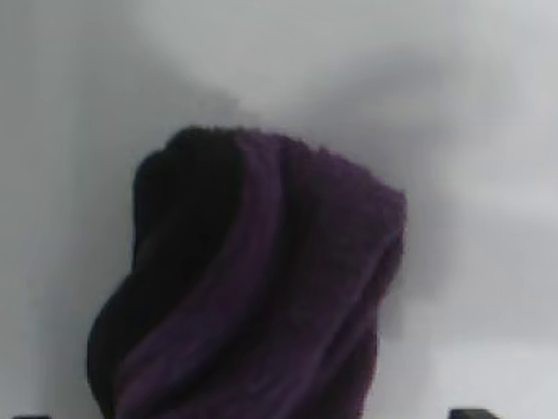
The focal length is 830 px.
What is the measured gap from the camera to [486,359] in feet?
0.52

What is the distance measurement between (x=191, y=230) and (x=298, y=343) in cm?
2.5

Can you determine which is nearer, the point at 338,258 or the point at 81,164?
the point at 338,258

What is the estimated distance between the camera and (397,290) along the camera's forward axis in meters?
0.16

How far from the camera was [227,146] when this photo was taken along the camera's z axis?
0.13 metres

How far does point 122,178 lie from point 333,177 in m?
0.05

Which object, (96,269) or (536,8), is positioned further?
(96,269)

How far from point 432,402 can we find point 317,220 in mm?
51

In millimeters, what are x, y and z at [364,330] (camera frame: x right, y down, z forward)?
(15, 21, 146)

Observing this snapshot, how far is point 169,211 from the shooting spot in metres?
0.13

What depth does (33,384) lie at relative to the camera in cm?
17.8

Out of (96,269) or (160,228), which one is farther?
(96,269)

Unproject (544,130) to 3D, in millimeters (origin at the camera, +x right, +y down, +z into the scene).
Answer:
(46, -14, 148)

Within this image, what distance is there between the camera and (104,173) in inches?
6.51

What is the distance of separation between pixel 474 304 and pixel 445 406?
0.070 ft

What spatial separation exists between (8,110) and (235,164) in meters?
0.06

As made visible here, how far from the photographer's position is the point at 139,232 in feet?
0.44

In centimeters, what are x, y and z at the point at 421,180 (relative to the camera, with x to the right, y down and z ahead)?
(2.6, -0.5, 15.3)

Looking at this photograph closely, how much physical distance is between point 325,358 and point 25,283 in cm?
7.1

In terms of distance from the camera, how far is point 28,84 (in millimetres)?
165

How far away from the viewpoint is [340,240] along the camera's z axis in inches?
5.23
